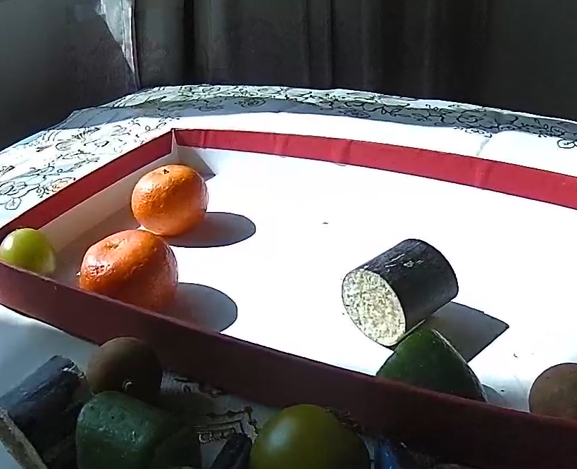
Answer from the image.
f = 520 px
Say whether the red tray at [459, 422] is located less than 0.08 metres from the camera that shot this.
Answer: no
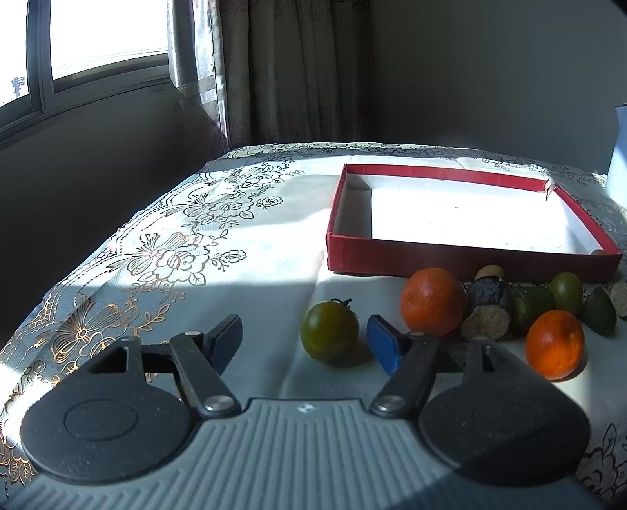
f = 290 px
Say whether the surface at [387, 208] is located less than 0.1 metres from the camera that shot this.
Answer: no
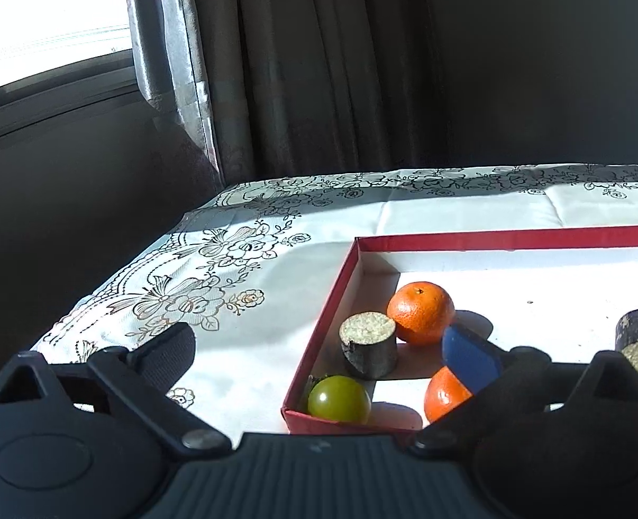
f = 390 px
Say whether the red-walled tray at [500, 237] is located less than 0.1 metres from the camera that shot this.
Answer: no
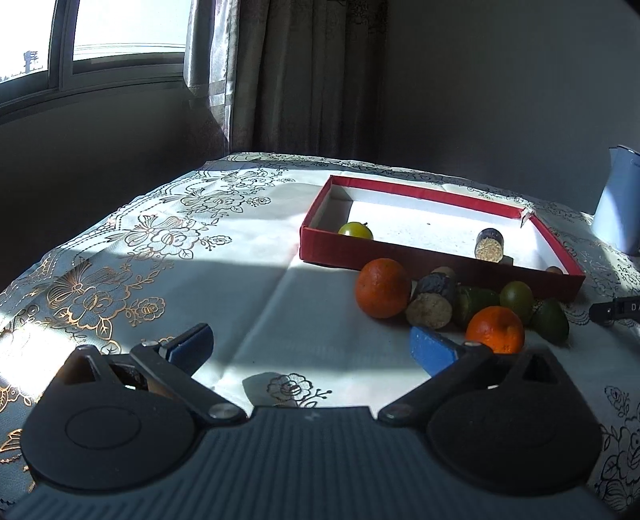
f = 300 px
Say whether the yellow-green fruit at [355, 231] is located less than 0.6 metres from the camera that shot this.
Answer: yes
